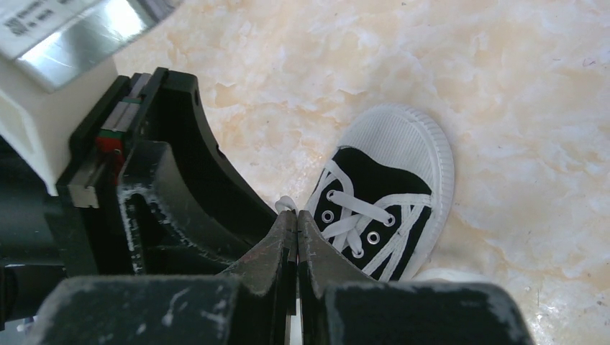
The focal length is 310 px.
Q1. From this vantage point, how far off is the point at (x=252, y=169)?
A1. It's roughly 12.5 inches from the lens.

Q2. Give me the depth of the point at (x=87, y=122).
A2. Its depth is about 4.0 inches.

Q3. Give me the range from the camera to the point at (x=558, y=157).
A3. The camera is 8.3 inches from the point at (x=558, y=157).

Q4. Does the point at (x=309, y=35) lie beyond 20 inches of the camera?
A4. No.

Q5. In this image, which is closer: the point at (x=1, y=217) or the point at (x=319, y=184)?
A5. I'd say the point at (x=1, y=217).

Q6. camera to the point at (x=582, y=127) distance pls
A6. 8.2 inches or so.

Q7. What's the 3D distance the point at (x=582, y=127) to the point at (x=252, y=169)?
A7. About 10.5 inches apart.

